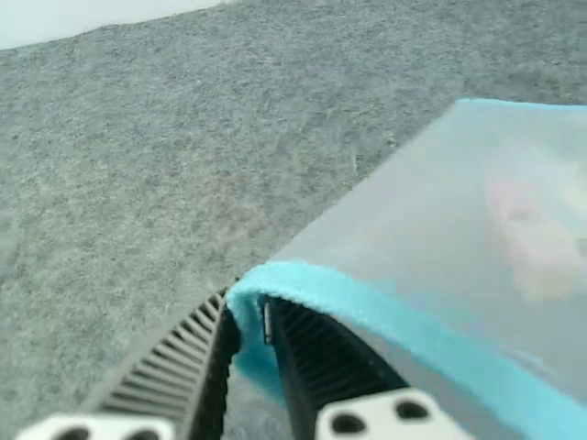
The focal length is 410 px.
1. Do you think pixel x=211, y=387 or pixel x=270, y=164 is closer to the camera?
Pixel x=211, y=387.
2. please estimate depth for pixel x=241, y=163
239 mm.
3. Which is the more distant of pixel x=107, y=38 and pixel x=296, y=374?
Pixel x=107, y=38.
